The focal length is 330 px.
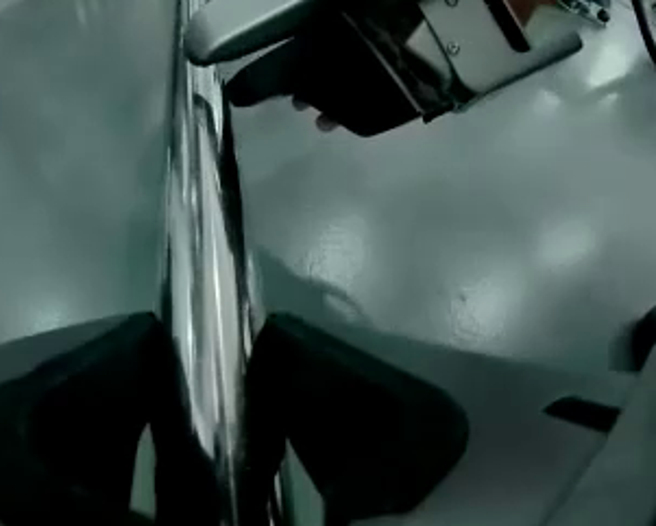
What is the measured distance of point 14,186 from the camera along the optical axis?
0.270 m

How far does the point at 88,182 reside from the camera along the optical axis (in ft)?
0.982

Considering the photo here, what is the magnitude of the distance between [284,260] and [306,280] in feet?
0.088

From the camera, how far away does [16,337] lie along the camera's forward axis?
21.7cm

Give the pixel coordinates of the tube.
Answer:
[203,236]

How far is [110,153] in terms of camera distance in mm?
322

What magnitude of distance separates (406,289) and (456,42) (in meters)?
0.227

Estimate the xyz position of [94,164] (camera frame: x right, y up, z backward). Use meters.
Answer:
(-0.271, 0.104, -0.311)

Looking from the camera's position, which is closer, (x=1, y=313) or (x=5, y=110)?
(x=1, y=313)

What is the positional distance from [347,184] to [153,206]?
211mm

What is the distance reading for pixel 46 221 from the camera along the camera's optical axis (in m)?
0.267

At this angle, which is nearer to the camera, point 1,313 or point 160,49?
point 1,313

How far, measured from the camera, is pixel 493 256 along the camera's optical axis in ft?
1.184

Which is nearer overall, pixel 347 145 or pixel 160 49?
pixel 347 145

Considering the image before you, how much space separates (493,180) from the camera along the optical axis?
1.353 feet

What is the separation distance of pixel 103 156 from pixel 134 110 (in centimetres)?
9.5

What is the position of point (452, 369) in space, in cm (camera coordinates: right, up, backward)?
(10.6, -9.2, -30.2)

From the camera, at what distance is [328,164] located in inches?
14.62
